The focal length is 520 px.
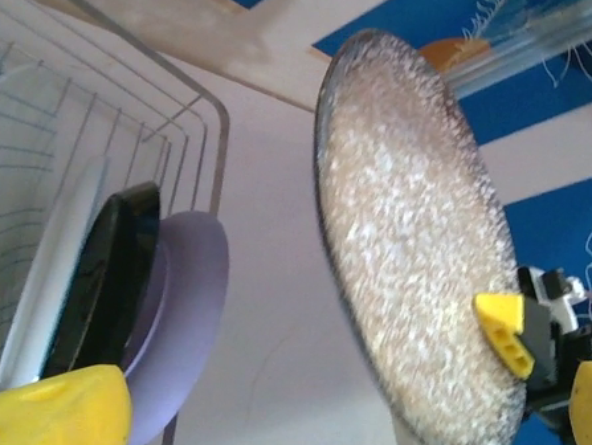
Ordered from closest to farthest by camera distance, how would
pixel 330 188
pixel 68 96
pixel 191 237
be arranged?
pixel 330 188, pixel 191 237, pixel 68 96

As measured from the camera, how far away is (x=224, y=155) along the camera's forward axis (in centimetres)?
69.6

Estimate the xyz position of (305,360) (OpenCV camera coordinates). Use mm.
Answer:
(14, 192, 737)

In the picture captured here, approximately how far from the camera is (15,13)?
54.6 centimetres

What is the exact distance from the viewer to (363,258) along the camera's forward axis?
262mm

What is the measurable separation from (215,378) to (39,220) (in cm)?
26.1

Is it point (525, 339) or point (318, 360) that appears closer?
point (525, 339)

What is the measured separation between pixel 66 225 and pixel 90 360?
0.083m

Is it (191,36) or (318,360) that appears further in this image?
(318,360)

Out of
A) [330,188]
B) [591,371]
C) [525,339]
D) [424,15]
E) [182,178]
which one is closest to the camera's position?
[591,371]

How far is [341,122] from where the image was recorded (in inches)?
10.75

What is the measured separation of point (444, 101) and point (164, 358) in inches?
10.80

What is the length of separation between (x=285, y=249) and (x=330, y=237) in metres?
0.536

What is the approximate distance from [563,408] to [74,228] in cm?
34.8

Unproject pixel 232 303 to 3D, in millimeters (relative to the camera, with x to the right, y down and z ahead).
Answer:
(-78, 101, 665)

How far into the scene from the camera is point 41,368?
0.306 meters

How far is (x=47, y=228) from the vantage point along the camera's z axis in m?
0.325

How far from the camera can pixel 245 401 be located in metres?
0.638

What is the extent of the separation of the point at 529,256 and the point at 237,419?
504 mm

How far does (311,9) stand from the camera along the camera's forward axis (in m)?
0.672

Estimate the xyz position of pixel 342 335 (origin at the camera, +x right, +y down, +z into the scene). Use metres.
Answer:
(0.073, 0.175, 0.817)

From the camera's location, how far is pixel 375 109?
313 mm

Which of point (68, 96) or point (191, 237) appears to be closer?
point (191, 237)
